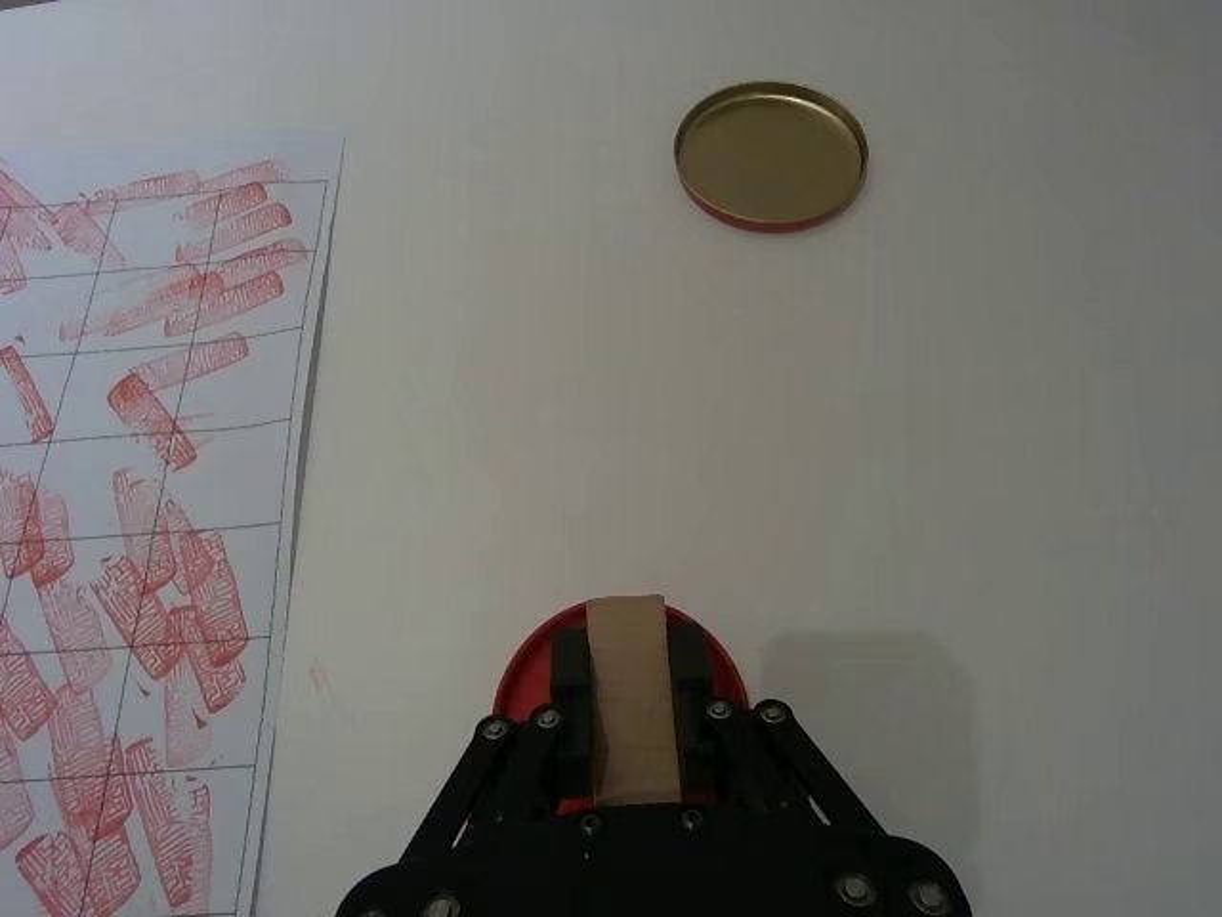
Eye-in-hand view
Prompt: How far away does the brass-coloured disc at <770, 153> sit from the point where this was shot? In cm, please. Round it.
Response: The distance from the camera to the brass-coloured disc at <770, 153> is 26cm.

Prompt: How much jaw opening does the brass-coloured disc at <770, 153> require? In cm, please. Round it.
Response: To grasp the brass-coloured disc at <770, 153>, the gripper must open about 7cm.

